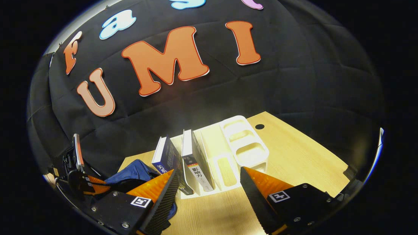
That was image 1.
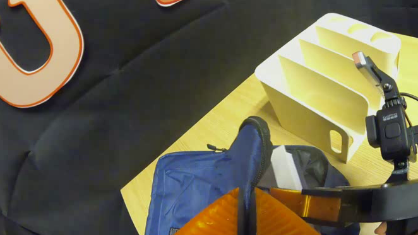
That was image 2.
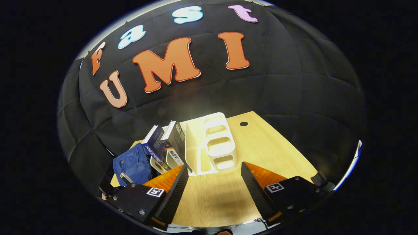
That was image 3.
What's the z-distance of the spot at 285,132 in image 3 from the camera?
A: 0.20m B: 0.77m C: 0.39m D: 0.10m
B
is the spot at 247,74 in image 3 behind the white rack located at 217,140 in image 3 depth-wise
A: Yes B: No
A
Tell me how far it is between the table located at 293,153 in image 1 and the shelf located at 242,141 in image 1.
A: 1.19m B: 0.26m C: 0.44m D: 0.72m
B
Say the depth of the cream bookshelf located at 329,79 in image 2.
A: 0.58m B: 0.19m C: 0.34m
C
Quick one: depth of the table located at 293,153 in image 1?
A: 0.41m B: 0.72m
A
